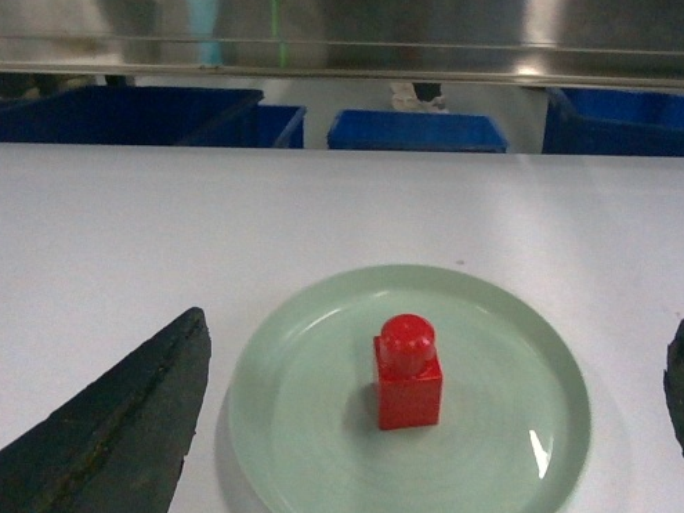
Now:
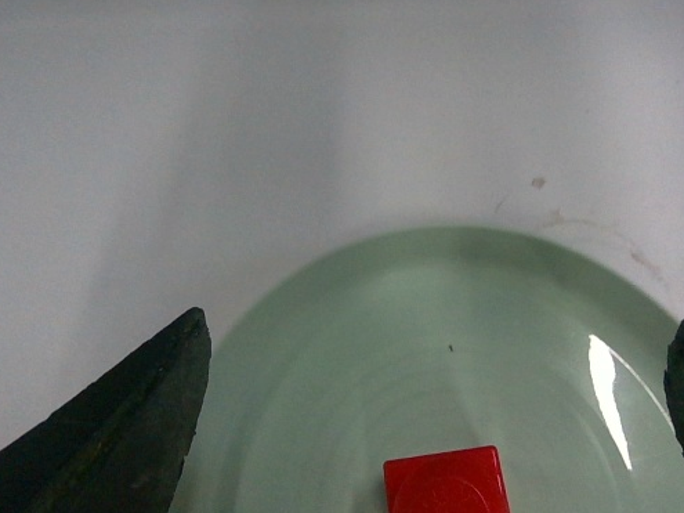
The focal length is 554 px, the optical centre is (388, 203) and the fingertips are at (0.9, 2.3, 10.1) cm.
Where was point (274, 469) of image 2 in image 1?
[299, 387]
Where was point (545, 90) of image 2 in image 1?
[465, 222]
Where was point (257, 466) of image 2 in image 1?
[290, 386]
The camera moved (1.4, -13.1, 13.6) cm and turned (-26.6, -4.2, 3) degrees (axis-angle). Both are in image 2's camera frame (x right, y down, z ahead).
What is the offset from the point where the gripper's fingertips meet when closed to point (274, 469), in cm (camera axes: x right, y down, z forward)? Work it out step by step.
Same point in image 1: (299, 387)
Lens distortion: small
With the camera's turn undone = (299, 387) rotated by (26.6, 4.2, -3) degrees = (346, 126)
Disparity in y = 126 - 469 = -343 px
Pixels from centre = 126 - 203 = -77 px
Depth = (focal length × move down - pixels from centre × move ahead) / disparity = (554 × (-13.1) - (-77) × 13.6) / (-343) = (-7257.4 - (-1047.2)) / (-343) = -6210.2 / (-343) = 18.1 cm
Right of the camera = (x - centre x) × depth / focal length = (274 - 388) × 18.1 / 554 = -3.7 cm
Down from the camera = (y - centre y) × depth / focal length = (469 - 203) × 18.1 / 554 = 8.7 cm
Offset = (right, down, depth) - fingertips = (-3.7, 8.7, 18.1) - (0.9, 2.3, 10.1) = (-4.6, 6.4, 8.0) cm
Is that point where the fingertips would close? no
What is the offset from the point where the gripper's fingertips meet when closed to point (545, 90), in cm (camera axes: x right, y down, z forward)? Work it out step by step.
Same point in image 1: (465, 222)
Lens distortion: small
With the camera's turn undone = (465, 222) rotated by (26.6, 4.2, -3) degrees = (511, -59)
Disparity in y = -59 - 90 = -149 px
Pixels from centre = -59 - 203 = -262 px
Depth = (focal length × move down - pixels from centre × move ahead) / disparity = (554 × (-13.1) - (-262) × 13.6) / (-149) = (-7257.4 - (-3563.2)) / (-149) = -3694.2 / (-149) = 24.8 cm
Right of the camera = (x - centre x) × depth / focal length = (545 - 388) × 24.8 / 554 = 7.0 cm
Down from the camera = (y - centre y) × depth / focal length = (90 - 203) × 24.8 / 554 = -5.1 cm
Offset = (right, down, depth) - fingertips = (7.0, -5.1, 24.8) - (0.9, 2.3, 10.1) = (6.1, -7.4, 14.7) cm
Is that point where the fingertips would close? no
